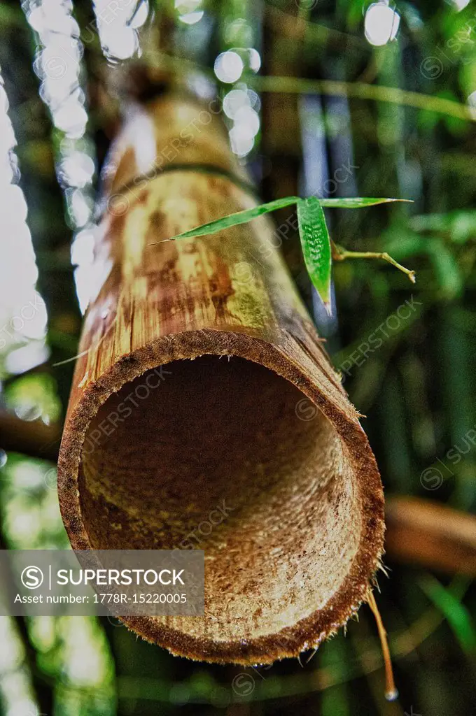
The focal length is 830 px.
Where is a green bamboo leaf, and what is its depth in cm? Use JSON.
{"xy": [235, 219], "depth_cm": 26.4}
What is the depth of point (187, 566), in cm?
28.3
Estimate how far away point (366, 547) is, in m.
0.254
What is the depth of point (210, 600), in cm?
26.9
